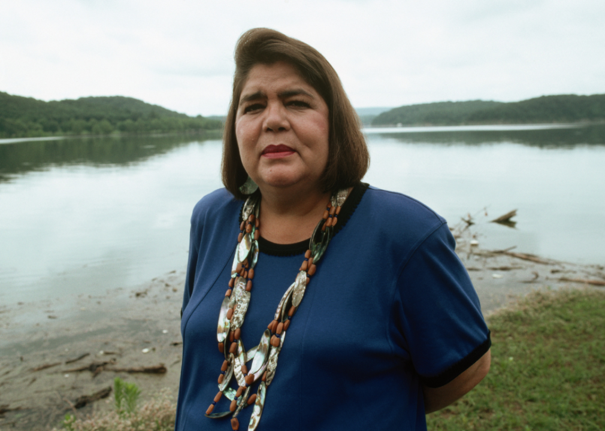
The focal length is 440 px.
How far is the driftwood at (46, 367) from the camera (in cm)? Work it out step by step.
Opposite edges: (32, 370), (60, 361)
Actual size ≈ 35.5 cm
Size in pixels = √((60 − 32)² + (370 − 361)²) = 29 px
Distance = focal length × actual size ÷ size in pixels = 440 × 35.5 ÷ 29 = 538.6 cm
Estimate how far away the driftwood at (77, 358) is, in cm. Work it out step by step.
Opposite edges: (65, 363), (89, 353)
Actual size ≈ 32.9 cm
Size in pixels = √((89 − 65)² + (363 − 353)²) = 26 px
Distance = focal length × actual size ÷ size in pixels = 440 × 32.9 ÷ 26 = 556.8 cm
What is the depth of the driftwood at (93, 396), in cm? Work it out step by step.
Opposite edges: (74, 404), (111, 389)
Actual size ≈ 41.9 cm
Size in pixels = √((111 − 74)² + (404 − 389)²) = 40 px
Distance = focal length × actual size ÷ size in pixels = 440 × 41.9 ÷ 40 = 460.9 cm
